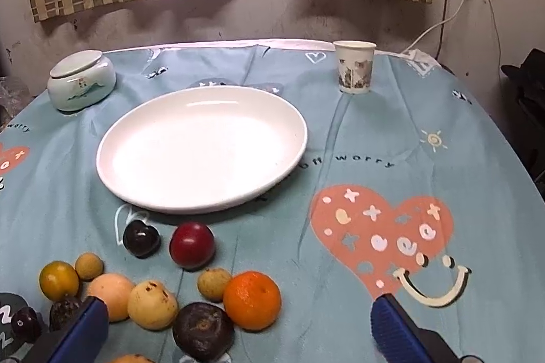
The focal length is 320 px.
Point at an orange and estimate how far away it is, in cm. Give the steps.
Location: (251, 298)
Edges: (239, 274), (266, 327)
Size in pixels = sqrt((266 - 239)^2 + (327 - 274)^2) = 59 px
Real size: about 4.5 cm
Depth = focal length * real size / size in pixels = 320 * 4.5 / 59 = 24.4 cm
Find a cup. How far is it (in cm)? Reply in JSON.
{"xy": [355, 56], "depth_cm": 44.0}
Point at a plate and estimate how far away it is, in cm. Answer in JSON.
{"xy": [211, 147], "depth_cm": 39.8}
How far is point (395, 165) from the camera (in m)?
0.351
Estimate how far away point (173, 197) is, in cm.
33.7
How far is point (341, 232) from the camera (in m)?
0.294
